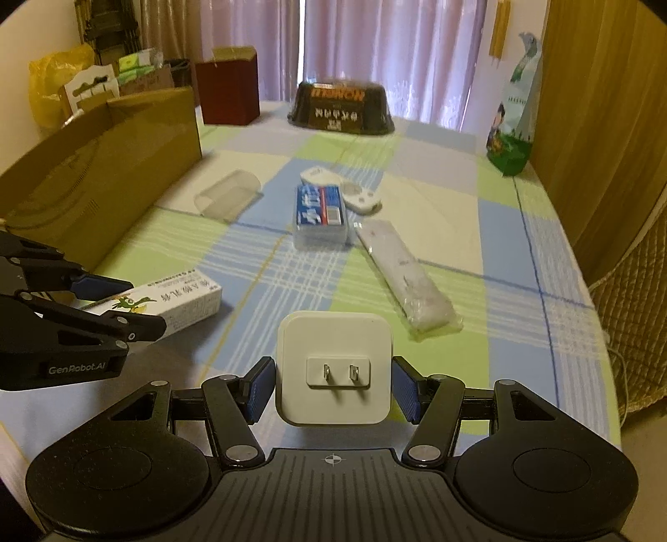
Prompt: How far does the checked tablecloth at 521,234 lie from the point of view of this shot (m)? Format: JSON
Response: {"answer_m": 0.365}

Prompt: How far does the wrapped long remote at 407,275 lie from the point of view of this shot (m)? Format: JSON
Response: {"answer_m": 0.280}

Prompt: How far does the white plug adapter at 336,369 lie from the point of view of this shot (m)? Format: JSON
Response: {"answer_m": 0.131}

Prompt: How far does the red box at 227,92 lie from the point of view of this shot (m)? Format: JSON
Response: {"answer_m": 0.493}

Prompt: How far does the green printed bag at 515,121 lie from the point of view of this shot (m)? Format: JSON
Response: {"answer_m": 0.395}

Prompt: How far does the dark bowl at 344,109 lie from the point of view of this shot (m)? Format: JSON
Response: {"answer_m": 0.503}

Prompt: Camera distance of the small white remote at 362,199 (m)? Format: JSON
Response: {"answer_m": 0.364}

Prompt: Which one is less deep in the scene, the point at 136,247 or the point at 515,424? Format: JSON
Response: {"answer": "point at 515,424"}

